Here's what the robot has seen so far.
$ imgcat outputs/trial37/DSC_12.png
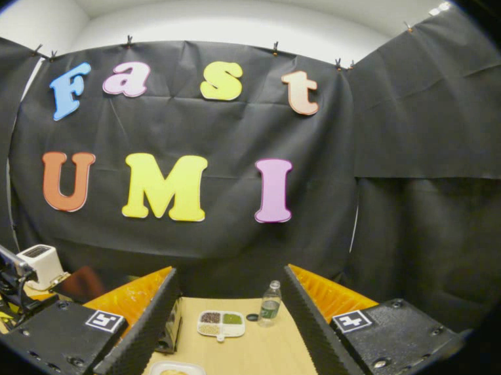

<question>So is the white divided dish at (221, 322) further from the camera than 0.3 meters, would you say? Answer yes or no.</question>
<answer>Yes.</answer>
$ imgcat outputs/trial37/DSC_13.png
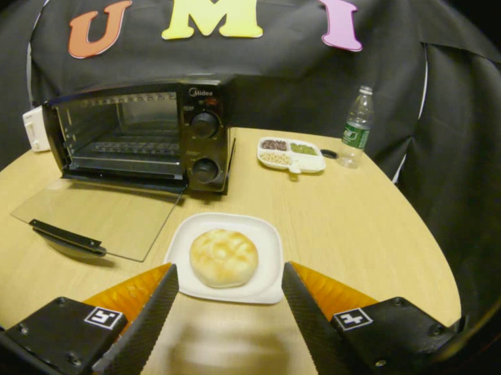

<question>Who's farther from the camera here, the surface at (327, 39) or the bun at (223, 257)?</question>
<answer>Looks like the surface at (327, 39).</answer>
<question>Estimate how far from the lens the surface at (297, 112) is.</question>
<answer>The surface at (297, 112) sits about 0.691 meters away.</answer>
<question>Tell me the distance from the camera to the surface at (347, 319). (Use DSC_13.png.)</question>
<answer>Looks like 0.068 meters.</answer>
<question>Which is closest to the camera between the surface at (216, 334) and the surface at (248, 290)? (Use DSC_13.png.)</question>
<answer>The surface at (216, 334) is in front.</answer>
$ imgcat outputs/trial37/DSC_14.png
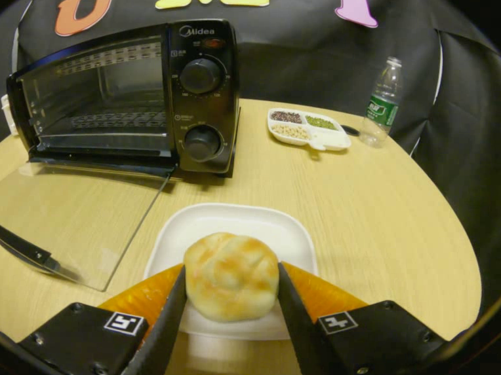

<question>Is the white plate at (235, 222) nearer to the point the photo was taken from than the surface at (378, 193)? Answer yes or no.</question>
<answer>Yes.</answer>
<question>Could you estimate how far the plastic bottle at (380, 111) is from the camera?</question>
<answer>Estimated at 0.336 meters.</answer>
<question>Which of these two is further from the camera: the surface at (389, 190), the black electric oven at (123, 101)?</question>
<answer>The black electric oven at (123, 101).</answer>
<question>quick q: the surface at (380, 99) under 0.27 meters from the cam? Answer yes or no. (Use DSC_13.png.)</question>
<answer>No.</answer>
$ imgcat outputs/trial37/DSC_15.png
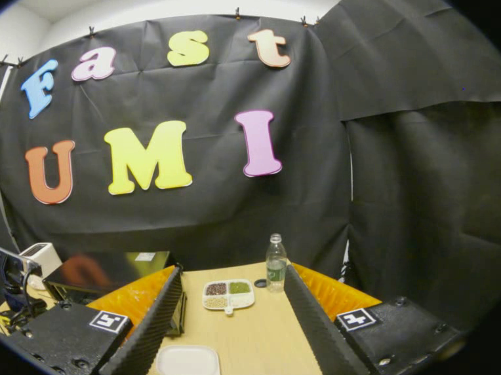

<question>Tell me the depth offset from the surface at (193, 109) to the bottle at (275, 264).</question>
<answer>Close to -0.230 meters.</answer>
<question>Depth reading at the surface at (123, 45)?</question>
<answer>The depth is 0.642 meters.</answer>
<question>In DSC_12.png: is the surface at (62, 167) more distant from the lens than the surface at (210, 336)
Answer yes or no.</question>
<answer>Yes.</answer>
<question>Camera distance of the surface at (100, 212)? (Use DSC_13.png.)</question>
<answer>It's 0.297 meters away.</answer>
